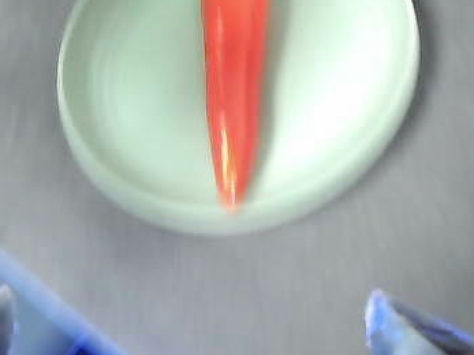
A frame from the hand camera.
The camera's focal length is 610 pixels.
Measured at the fingertips, my distance to the green plate @ (342,34) is 255 mm.
